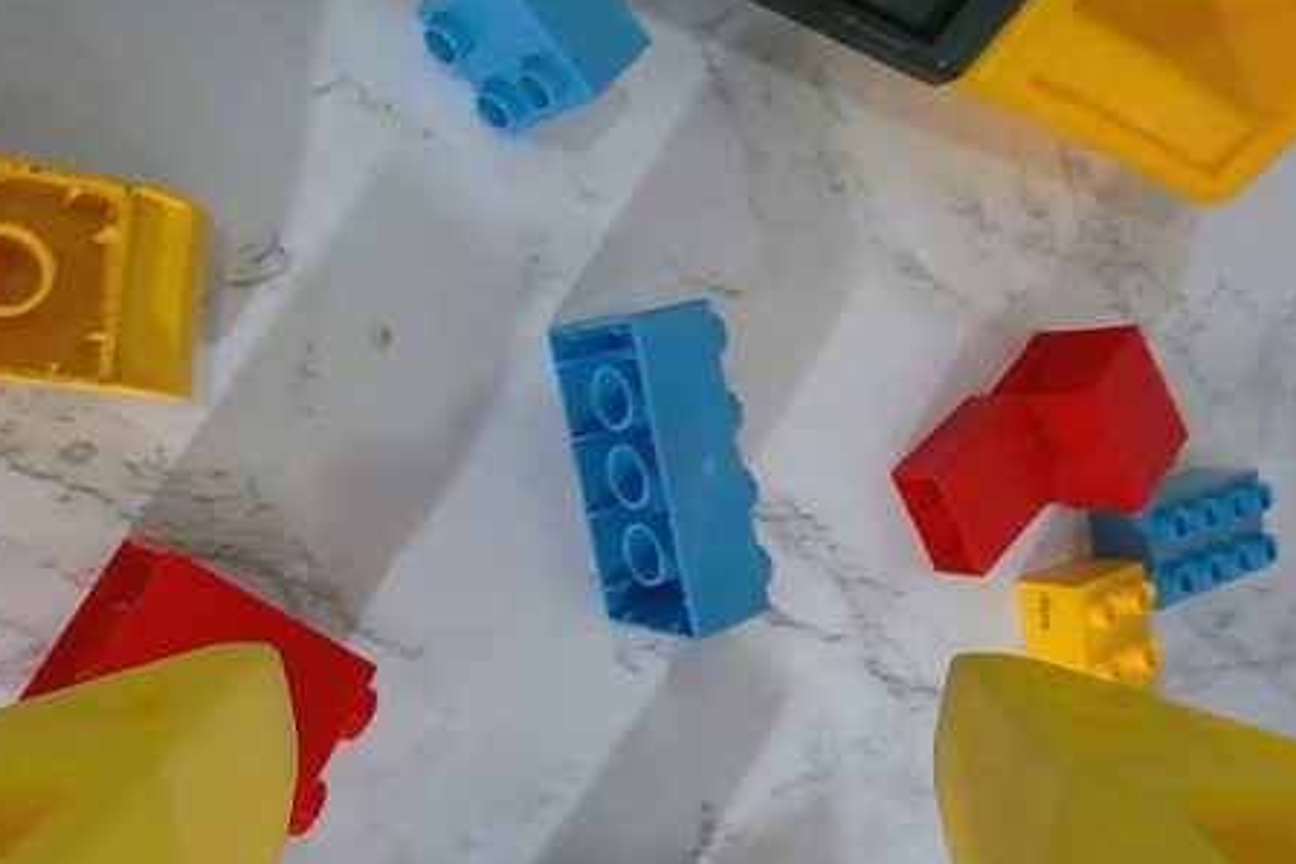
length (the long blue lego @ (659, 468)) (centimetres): 6.2
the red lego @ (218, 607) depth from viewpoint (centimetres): 16.6
